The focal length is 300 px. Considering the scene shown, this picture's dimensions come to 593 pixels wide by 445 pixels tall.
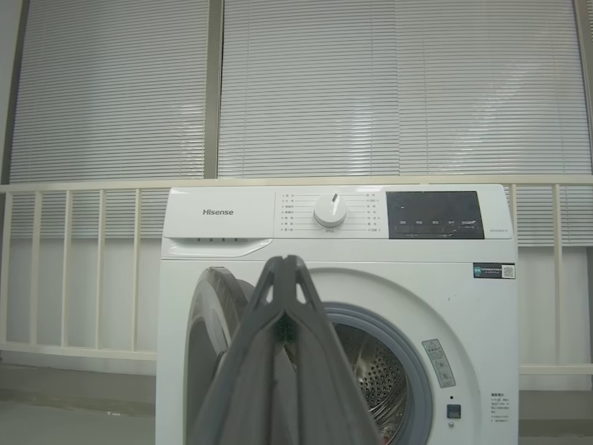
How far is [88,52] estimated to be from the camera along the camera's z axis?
127.3cm

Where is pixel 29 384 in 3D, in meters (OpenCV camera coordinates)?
(-1.049, 0.639, 1.105)

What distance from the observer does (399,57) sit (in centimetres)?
120.9

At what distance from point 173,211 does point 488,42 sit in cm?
139.4

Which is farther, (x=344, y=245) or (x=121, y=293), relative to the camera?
(x=121, y=293)

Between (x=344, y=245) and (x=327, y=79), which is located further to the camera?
(x=327, y=79)

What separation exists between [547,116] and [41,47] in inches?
87.45

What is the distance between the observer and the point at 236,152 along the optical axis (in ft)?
3.967

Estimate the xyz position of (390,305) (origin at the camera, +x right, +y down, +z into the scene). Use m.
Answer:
(0.151, 0.133, 0.493)

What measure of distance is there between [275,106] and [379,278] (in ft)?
3.109

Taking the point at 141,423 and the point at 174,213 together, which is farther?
the point at 141,423

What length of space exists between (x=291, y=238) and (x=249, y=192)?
108mm

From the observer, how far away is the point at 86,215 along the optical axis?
1140mm

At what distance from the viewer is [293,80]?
1.220 meters

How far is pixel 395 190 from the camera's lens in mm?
503

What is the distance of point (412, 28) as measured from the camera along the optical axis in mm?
1212

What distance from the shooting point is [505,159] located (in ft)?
3.822

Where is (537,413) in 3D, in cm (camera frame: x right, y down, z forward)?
(89.4, 70.9, 111.5)

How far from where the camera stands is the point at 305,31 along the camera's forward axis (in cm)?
123.5

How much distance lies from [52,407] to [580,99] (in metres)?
2.391

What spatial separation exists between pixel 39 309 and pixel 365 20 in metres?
1.784
